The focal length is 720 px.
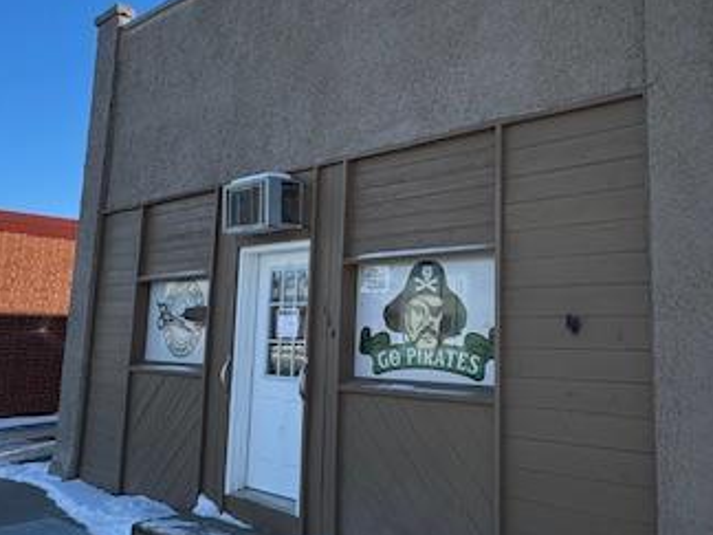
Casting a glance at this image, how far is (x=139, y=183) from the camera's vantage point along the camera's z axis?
8049 millimetres

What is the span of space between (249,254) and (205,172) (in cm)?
105

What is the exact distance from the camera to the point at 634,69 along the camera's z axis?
141 inches

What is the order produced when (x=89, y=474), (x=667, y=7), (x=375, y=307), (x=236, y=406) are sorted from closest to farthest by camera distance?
(x=667, y=7) → (x=375, y=307) → (x=236, y=406) → (x=89, y=474)

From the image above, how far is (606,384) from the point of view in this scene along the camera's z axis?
11.8 feet

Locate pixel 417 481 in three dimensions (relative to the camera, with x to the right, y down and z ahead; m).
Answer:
(0.40, 1.35, 4.63)

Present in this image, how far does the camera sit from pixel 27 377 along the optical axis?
1460 cm

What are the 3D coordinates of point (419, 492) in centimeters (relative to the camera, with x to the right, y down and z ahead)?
(41, 141, 460)

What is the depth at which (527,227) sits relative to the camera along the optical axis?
162 inches

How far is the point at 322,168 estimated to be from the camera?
5656mm

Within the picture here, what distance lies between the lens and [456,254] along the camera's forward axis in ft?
15.2

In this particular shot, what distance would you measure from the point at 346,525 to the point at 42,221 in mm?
11609

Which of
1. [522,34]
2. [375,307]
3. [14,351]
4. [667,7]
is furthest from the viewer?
[14,351]

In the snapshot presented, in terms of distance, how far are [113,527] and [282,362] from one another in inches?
77.8

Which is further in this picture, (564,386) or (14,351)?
(14,351)

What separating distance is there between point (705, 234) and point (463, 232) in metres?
1.68

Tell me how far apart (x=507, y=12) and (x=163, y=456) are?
5.15 m

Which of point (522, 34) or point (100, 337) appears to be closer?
point (522, 34)

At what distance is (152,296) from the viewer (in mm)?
7927

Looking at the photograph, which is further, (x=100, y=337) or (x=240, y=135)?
(x=100, y=337)

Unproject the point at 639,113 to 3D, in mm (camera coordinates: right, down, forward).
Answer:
(1495, -820, 3584)

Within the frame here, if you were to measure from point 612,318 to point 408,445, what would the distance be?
1.73m

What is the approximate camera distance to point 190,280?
7.34 metres
